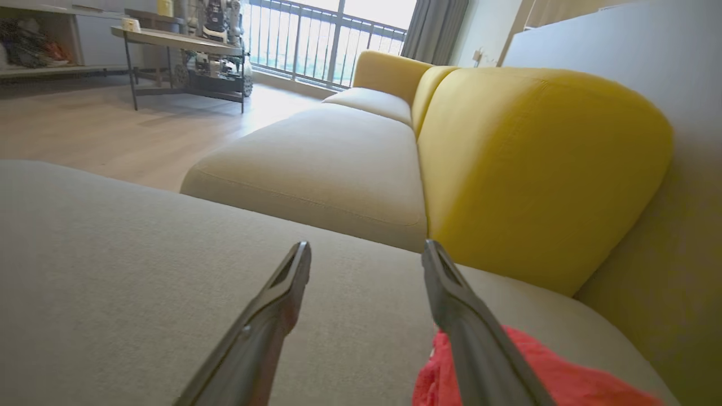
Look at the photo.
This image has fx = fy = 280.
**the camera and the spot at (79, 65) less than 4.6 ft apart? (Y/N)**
N

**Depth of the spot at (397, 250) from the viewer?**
The estimated depth of the spot at (397, 250) from the camera is 1.5 ft.

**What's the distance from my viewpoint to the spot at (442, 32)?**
Relative to the camera, the spot at (442, 32) sits at a depth of 10.2 ft.

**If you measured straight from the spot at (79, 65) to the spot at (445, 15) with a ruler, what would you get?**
The segment joining the spot at (79, 65) and the spot at (445, 15) has a length of 11.0 ft.

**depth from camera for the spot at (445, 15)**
The z-distance from the camera to the spot at (445, 15) is 9.9 ft.

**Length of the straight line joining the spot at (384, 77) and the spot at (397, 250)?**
Straight-line distance, the spot at (384, 77) to the spot at (397, 250): 8.5 ft.

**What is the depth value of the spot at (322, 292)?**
The spot at (322, 292) lies at roughly 1.0 ft from the camera.

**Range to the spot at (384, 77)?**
Seen from the camera, the spot at (384, 77) lies at a depth of 8.5 ft.

